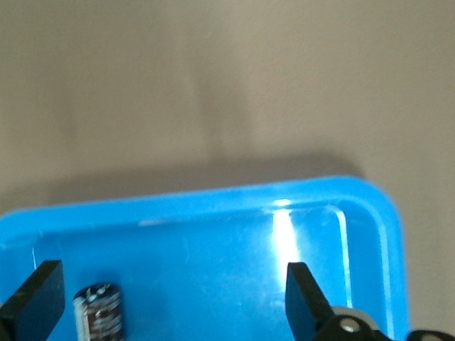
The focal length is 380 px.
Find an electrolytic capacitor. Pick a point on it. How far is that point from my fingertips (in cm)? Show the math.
Where the fingertips would meet: pixel (174, 282), depth ≈ 16.4 cm
Electrolytic capacitor: pixel (96, 301), depth ≈ 23.2 cm
Ahead = object depth − fingertip depth = 23.2 − 16.4 = 6.8 cm
Right of the fingertips ≈ -5.3 cm
Down from the fingertips ≈ 3.8 cm
Straight-line distance = √(ahead² + right² + down²) = √(6.8² + (-5.3)² + 3.8²) = 9.4 cm
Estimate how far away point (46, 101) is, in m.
0.25
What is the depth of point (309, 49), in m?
0.25
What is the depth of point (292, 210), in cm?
25.3
